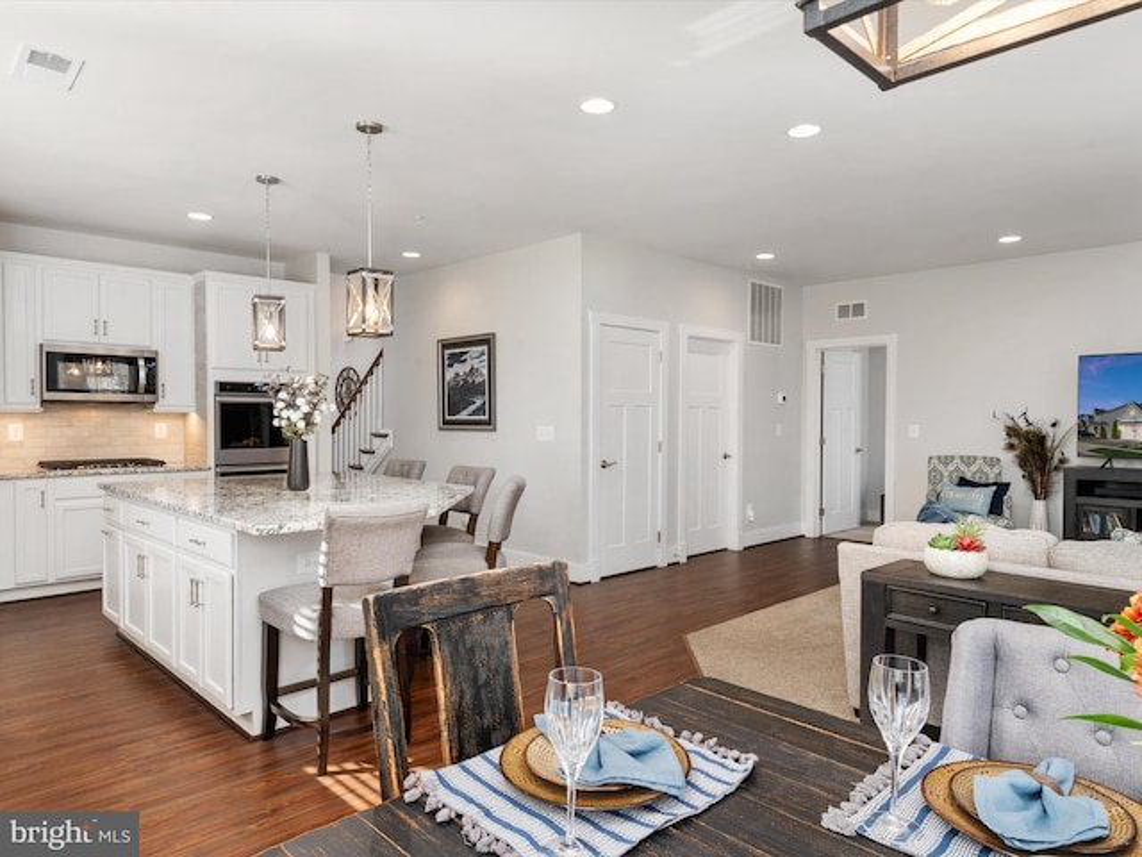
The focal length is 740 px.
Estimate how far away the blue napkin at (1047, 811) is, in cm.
95.5
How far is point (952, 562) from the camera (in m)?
2.812
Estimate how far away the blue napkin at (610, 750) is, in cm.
109.9
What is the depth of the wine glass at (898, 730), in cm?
101.8
